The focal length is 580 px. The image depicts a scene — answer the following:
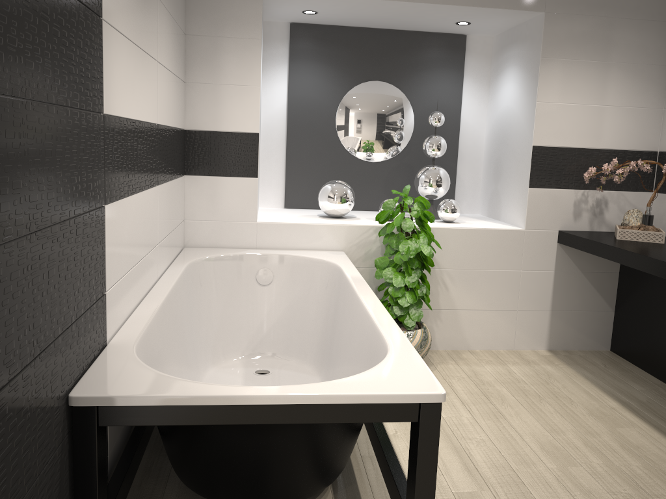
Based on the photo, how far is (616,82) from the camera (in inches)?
149

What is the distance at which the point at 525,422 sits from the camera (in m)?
2.92

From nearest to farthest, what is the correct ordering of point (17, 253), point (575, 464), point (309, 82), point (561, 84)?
point (17, 253), point (575, 464), point (561, 84), point (309, 82)

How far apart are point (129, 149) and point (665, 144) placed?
3436 mm

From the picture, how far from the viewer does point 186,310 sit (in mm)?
2977

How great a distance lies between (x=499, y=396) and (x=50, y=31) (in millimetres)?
2829

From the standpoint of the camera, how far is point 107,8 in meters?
1.77

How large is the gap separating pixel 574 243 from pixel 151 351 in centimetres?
274

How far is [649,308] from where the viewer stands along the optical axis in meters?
3.67

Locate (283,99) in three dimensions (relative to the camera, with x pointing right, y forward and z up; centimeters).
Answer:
(-37, 439, 100)

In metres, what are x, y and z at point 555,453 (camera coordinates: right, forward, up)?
(1.01, 2.62, -1.02)

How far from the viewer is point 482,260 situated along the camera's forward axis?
387cm

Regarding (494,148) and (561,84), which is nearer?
(561,84)

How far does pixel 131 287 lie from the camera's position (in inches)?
86.1

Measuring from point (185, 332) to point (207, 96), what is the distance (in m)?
1.47

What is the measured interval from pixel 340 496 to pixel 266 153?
2789 millimetres

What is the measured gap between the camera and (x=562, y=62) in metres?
3.73

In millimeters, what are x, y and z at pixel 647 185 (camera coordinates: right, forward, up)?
(2139, 3921, 307)

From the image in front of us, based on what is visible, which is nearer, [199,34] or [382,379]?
[382,379]

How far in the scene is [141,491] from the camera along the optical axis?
221 cm

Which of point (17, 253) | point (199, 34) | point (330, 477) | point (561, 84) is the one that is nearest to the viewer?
point (17, 253)

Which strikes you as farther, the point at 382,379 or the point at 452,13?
the point at 452,13

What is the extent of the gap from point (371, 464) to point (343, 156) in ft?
8.38
